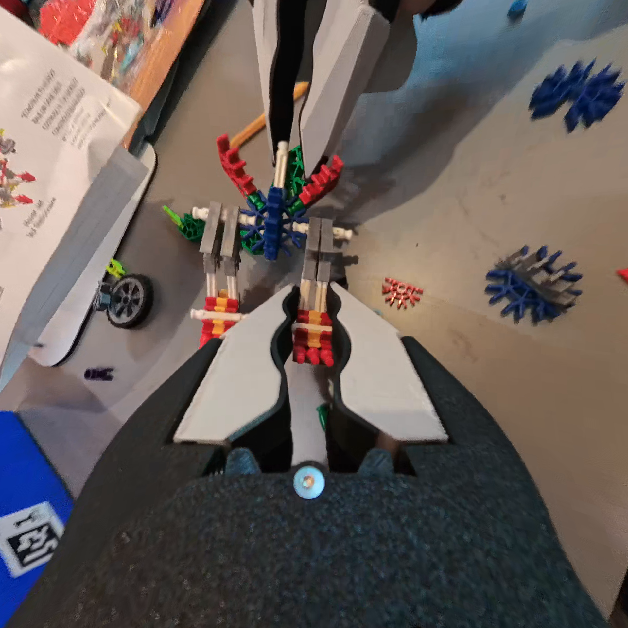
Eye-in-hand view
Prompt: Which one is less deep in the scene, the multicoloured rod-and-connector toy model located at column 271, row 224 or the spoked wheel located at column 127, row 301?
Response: The multicoloured rod-and-connector toy model, by the look of it.

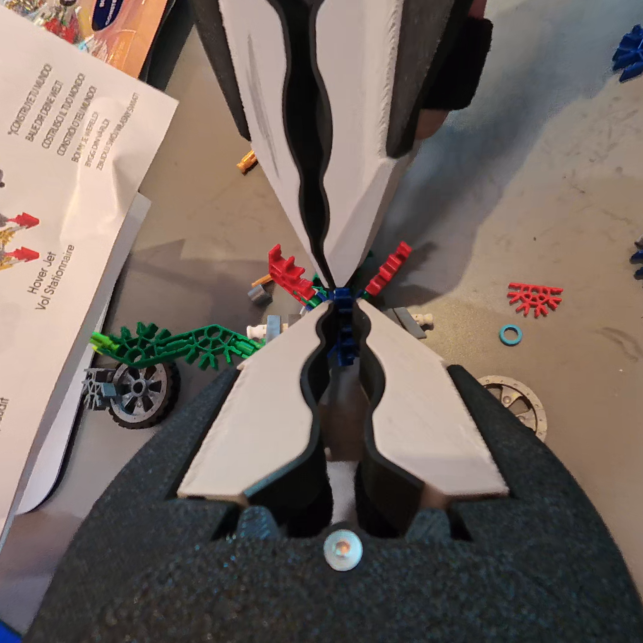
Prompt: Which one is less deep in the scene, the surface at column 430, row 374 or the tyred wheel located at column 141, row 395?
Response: The surface at column 430, row 374, by the look of it.

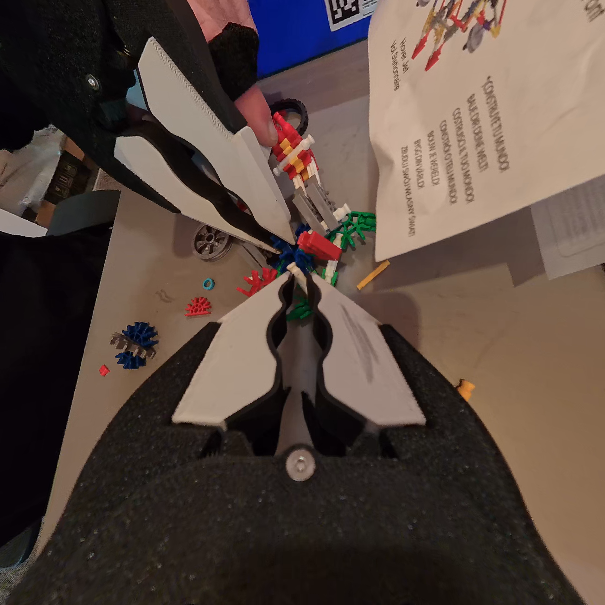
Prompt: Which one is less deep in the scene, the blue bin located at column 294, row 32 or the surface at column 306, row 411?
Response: The surface at column 306, row 411, by the look of it.

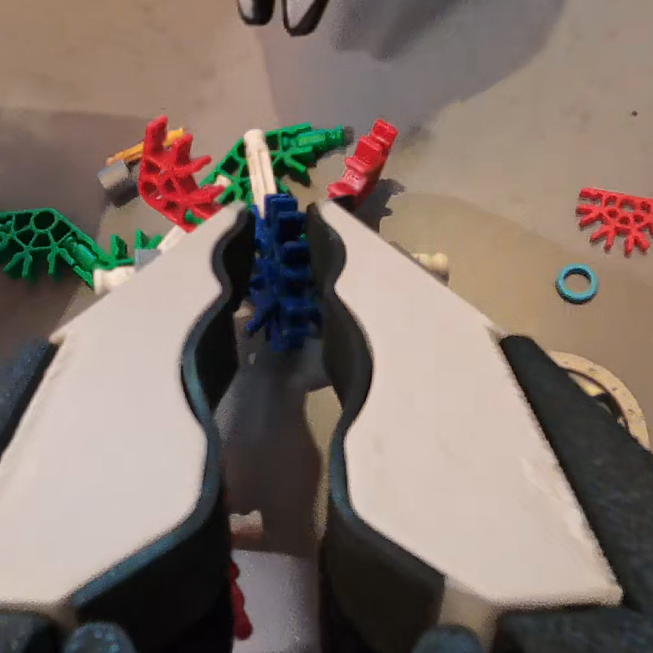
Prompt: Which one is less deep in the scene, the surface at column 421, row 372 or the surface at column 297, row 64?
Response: The surface at column 421, row 372, by the look of it.

